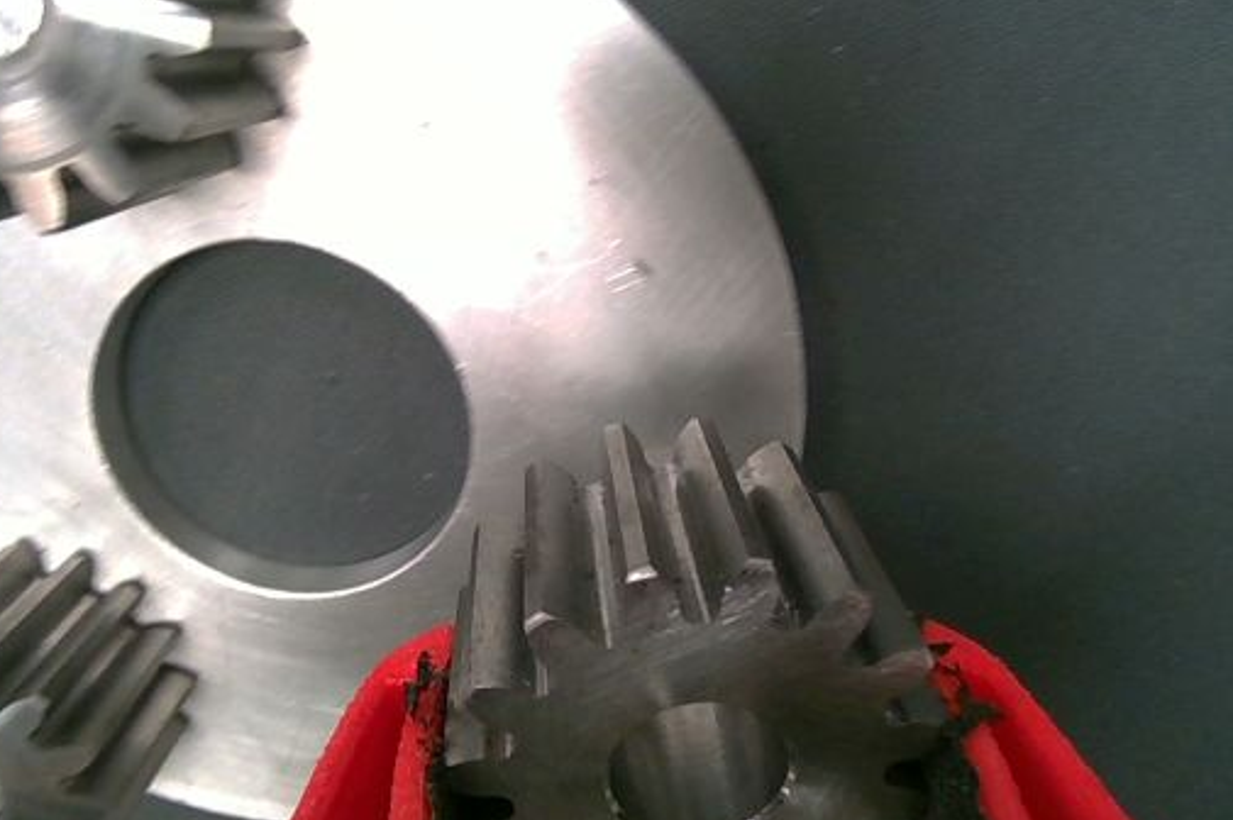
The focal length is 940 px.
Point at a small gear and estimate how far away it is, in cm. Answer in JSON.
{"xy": [694, 694], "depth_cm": 7.5}
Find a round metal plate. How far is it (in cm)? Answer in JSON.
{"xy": [499, 145], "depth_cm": 11.5}
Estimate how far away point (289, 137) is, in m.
0.114
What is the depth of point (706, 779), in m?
0.083
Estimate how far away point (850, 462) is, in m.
0.137
